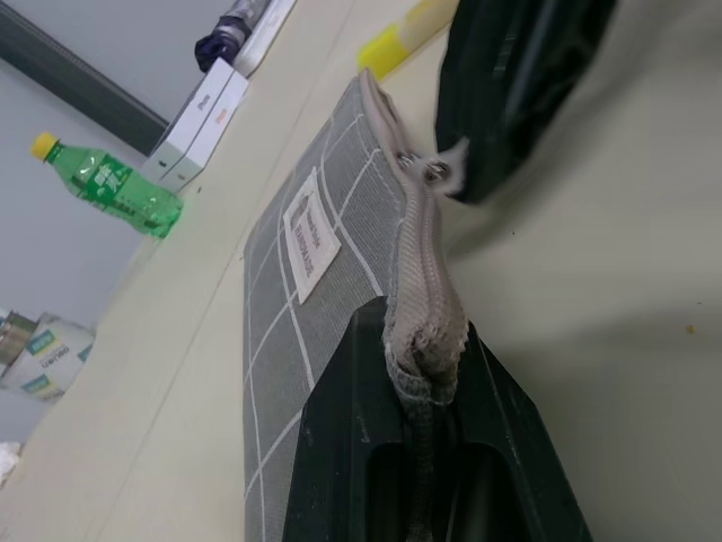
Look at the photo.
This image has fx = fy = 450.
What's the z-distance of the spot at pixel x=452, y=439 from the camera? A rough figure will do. 0.06 m
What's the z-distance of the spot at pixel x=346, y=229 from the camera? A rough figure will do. 0.13 m
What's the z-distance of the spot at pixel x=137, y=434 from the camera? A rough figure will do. 0.28 m
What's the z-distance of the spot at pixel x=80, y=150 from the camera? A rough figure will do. 0.47 m
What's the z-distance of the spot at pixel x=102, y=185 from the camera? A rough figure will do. 0.47 m
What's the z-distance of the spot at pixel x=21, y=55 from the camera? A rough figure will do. 0.78 m
